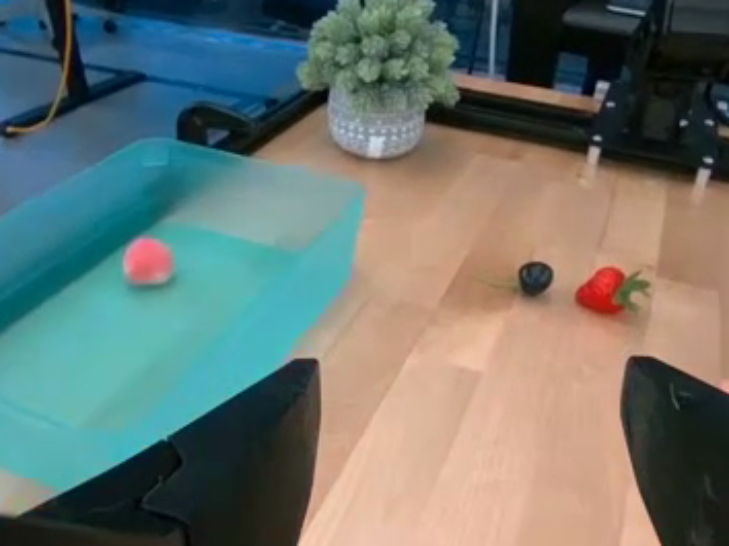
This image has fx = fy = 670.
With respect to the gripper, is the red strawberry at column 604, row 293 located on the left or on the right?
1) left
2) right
2
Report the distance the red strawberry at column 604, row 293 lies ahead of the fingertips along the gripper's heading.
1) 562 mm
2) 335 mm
2
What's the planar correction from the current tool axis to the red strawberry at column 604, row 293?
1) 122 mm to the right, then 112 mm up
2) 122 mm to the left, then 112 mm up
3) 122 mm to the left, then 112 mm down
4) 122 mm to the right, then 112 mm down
4
